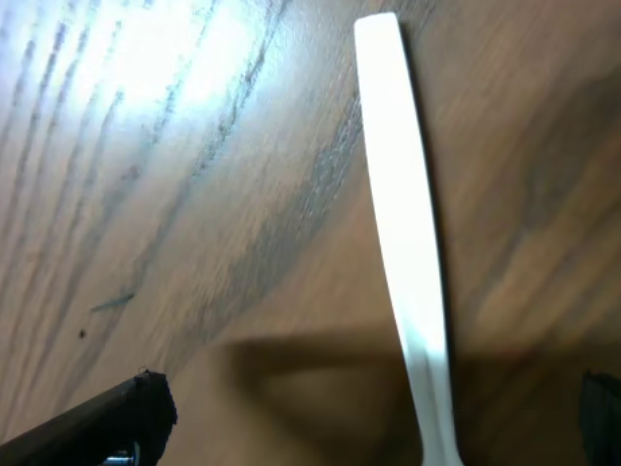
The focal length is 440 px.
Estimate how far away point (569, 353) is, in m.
0.099
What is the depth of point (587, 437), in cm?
9.0
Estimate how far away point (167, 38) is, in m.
0.087
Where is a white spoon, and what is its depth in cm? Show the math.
Position in the image: (391, 132)
Endpoints: (383, 256), (435, 248)
Apparent size = √((435 - 383)² + (256 - 248)²) = 53 px
Real size ≈ 1.1 cm
Distance = focal length × real size / apparent size = 440 × 1.1 / 53 = 9.1 cm
